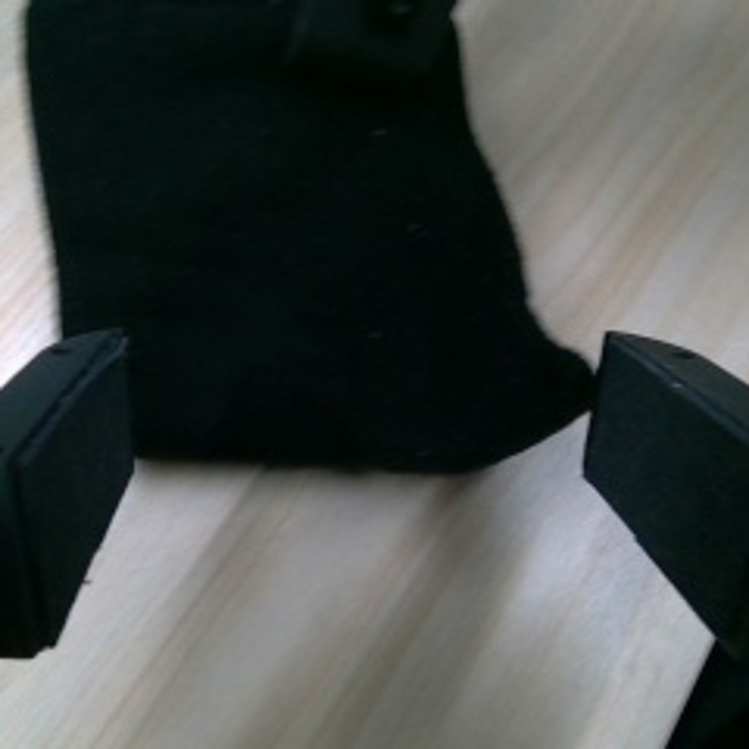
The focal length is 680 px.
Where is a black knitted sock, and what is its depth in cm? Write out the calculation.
Pixel: (279, 223)
Edges: (54, 235), (510, 235)
Span in pixels = 510 - 54 = 456 px
Actual span ≈ 8.6 cm
Depth = focal length · actual span / span in pixels = 680 · 8.6 / 456 = 12.8 cm
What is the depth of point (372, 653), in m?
0.12
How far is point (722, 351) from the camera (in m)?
0.14
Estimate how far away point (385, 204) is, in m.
0.13
